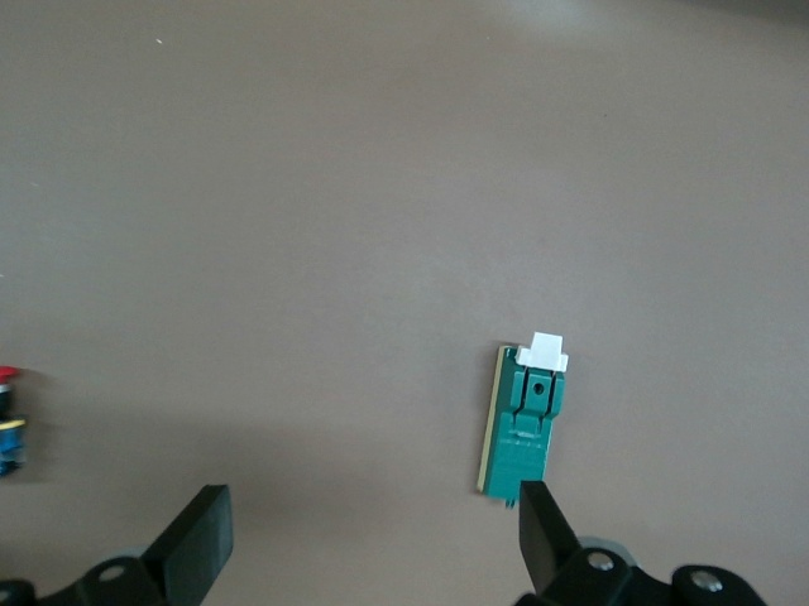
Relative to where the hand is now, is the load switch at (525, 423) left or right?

right

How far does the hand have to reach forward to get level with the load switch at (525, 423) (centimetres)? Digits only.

20.8

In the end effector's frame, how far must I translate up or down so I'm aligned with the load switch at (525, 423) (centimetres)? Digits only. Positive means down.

4.5

